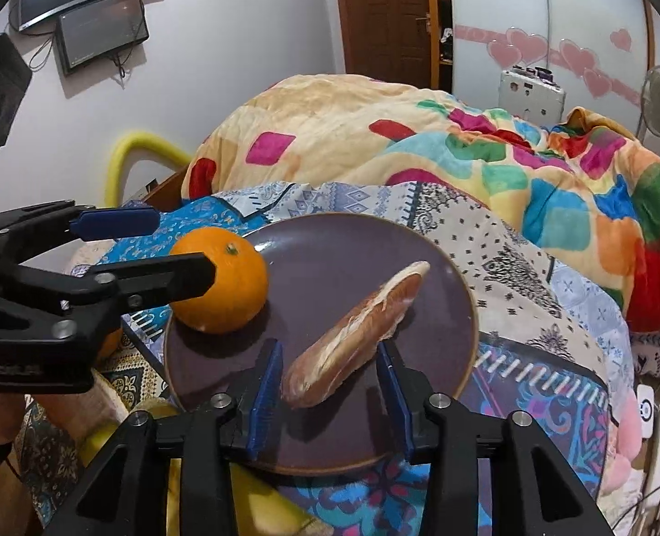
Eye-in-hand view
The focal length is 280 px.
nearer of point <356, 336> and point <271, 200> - point <356, 336>
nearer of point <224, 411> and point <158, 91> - point <224, 411>
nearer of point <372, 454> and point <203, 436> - point <203, 436>
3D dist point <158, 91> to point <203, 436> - 143.8 cm
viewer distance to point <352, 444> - 10.8 cm
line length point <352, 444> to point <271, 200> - 36.4 cm
